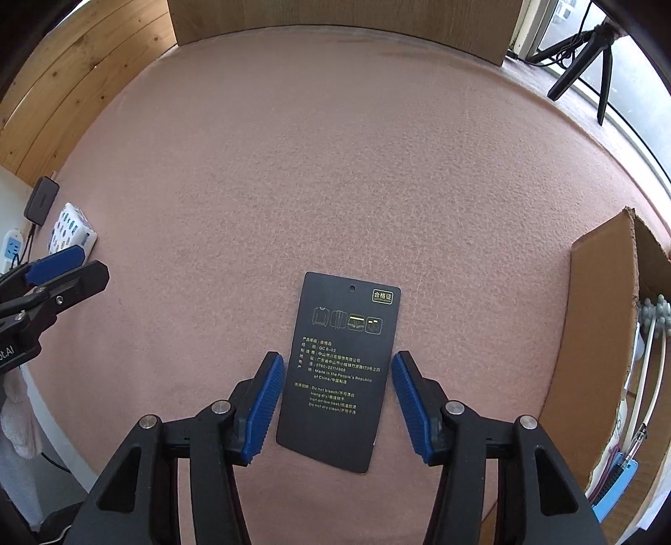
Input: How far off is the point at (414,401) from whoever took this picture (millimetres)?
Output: About 82 millimeters.
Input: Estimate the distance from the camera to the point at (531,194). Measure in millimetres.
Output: About 139 millimeters.
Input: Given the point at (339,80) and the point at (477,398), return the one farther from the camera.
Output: The point at (339,80).
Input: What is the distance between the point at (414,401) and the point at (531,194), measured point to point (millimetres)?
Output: About 168 millimeters.
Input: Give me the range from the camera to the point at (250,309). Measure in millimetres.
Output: About 131 millimeters.
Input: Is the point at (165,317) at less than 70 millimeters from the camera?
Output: No.
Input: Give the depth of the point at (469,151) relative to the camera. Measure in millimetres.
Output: About 148 millimeters.
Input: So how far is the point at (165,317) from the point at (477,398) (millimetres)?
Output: About 185 millimeters.
